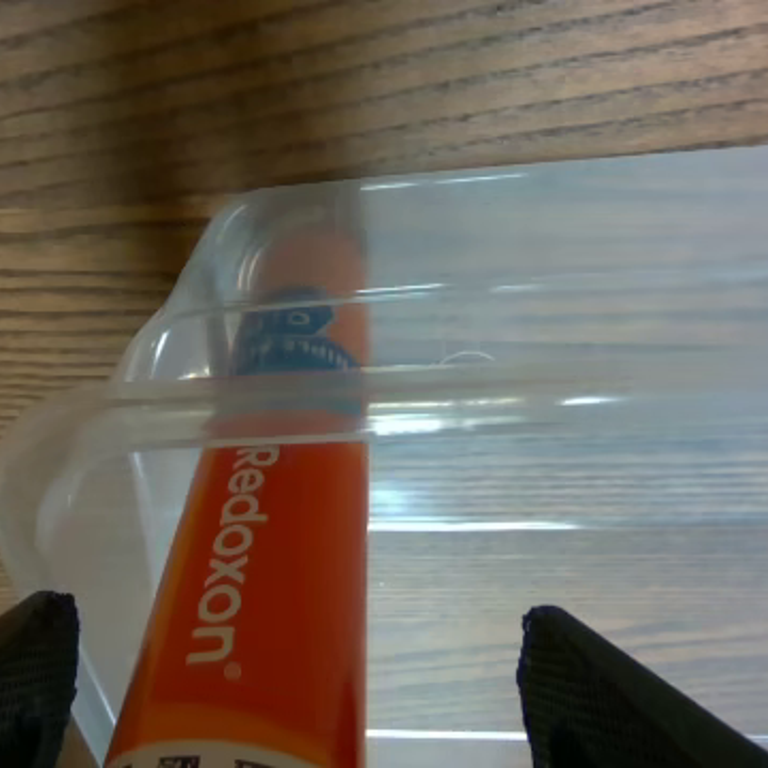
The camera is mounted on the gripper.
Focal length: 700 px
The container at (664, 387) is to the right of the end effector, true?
Yes.
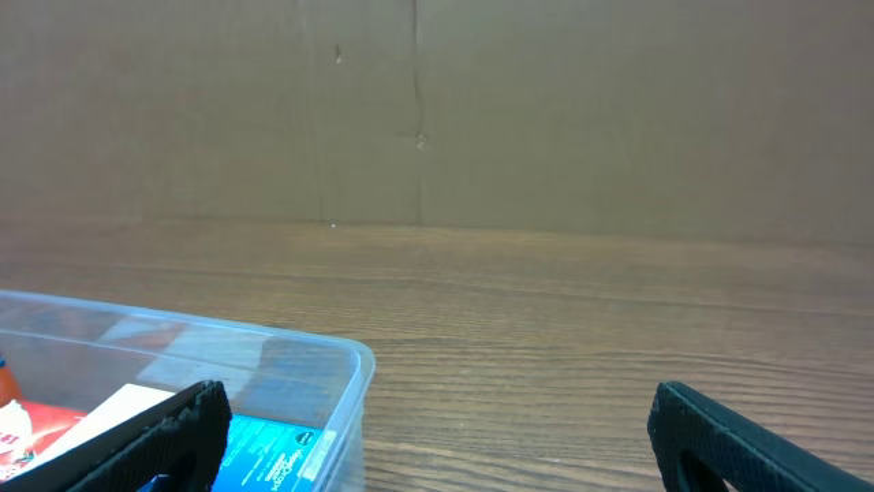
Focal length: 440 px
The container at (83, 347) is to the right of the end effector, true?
No.
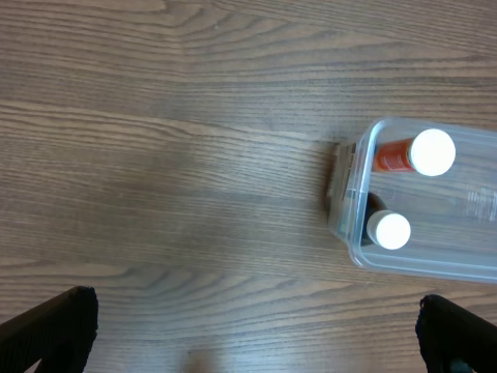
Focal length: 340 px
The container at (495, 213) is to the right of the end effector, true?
Yes.
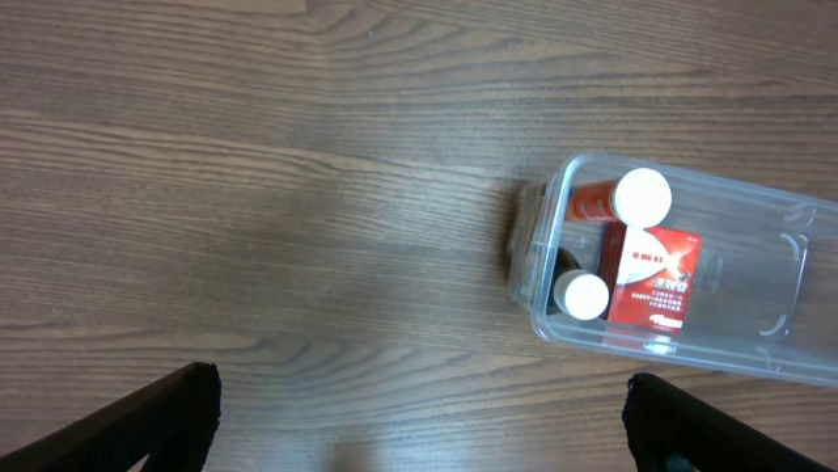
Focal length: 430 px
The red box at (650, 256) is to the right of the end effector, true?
Yes.
